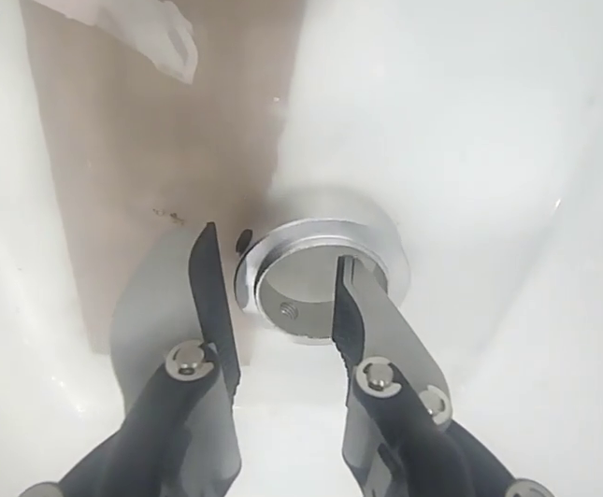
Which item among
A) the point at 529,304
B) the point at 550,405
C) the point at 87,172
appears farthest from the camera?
the point at 550,405

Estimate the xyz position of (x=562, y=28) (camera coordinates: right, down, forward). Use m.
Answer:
(0.061, -0.051, 0.105)

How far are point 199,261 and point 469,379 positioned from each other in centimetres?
13.2

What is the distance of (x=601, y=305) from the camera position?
157 millimetres

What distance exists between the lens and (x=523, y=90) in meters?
0.114

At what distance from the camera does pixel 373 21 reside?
0.104 metres

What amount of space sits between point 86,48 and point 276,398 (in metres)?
0.147

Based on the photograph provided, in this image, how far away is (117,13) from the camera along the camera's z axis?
10.1 centimetres

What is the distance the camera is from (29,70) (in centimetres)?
10.7

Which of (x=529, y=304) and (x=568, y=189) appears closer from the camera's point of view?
(x=568, y=189)

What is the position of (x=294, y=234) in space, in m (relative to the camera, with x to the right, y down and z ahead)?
(-0.002, -0.004, 0.125)

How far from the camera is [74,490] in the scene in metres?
0.070

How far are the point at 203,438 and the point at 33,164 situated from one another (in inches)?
3.61

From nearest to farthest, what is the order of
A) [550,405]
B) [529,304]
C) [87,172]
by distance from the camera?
[87,172], [529,304], [550,405]

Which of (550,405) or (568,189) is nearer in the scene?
(568,189)

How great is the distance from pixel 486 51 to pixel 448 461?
92 mm

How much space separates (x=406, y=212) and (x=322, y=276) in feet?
0.104

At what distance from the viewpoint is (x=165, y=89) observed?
0.112 metres

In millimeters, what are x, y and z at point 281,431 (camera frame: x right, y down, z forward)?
(-9, 86, 207)

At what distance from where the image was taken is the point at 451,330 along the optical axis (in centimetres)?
16.8

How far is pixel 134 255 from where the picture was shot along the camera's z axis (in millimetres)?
144

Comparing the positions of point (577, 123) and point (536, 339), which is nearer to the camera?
point (577, 123)

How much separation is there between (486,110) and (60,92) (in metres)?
0.108
